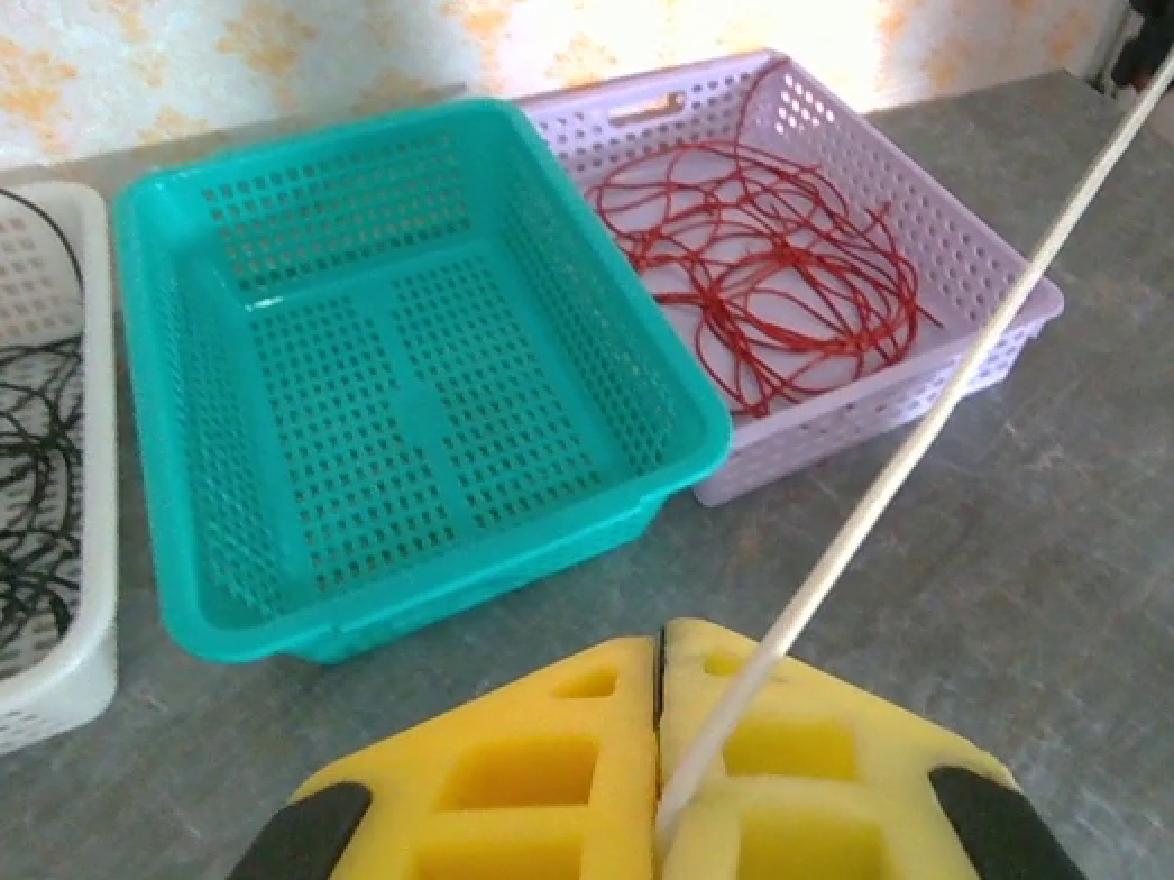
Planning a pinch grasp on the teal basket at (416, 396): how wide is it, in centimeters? I'd say 26.1 cm.
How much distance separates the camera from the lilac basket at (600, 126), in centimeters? 69.3 cm from the camera.
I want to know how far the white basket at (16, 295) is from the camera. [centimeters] 55.8 cm or so.
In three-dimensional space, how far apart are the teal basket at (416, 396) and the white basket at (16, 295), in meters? approx 0.263 m
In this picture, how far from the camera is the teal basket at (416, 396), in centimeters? Close to 56.6 cm.
